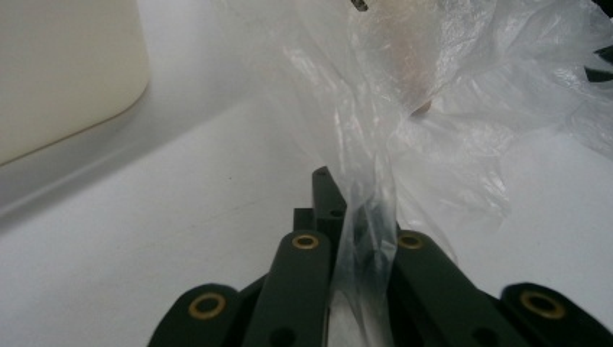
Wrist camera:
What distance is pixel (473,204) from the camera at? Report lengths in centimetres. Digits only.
15.6
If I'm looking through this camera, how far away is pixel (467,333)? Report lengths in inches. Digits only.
1.9
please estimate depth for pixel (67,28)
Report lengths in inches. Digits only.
4.2
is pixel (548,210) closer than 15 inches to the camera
yes
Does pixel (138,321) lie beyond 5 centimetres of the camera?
yes
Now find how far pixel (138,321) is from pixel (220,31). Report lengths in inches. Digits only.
6.7
